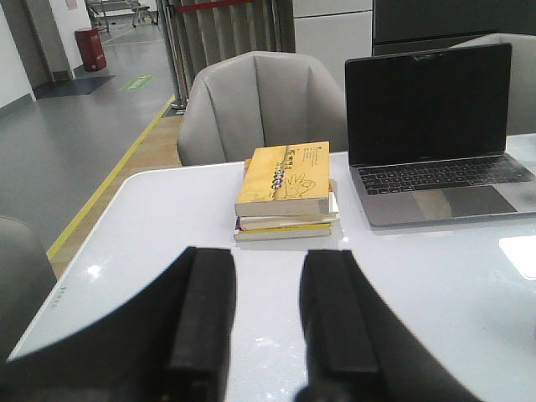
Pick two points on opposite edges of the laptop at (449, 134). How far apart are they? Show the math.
Physical size ≈ 29.4 cm
Edges: (349, 147), (505, 128)
Size in pixels = √((505 - 349)² + (147 - 128)²) = 157 px
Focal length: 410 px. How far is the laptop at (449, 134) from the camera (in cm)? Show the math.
Distance from the camera = focal length · physical size / size in pixels = 410 · 29.4 / 157 = 76.8 cm
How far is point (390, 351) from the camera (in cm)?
7.4
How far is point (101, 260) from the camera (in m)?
0.647
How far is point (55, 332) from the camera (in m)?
0.524
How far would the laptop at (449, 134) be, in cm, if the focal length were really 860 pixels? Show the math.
Distance from the camera = focal length · physical size / size in pixels = 860 · 29.4 / 157 = 161.0 cm
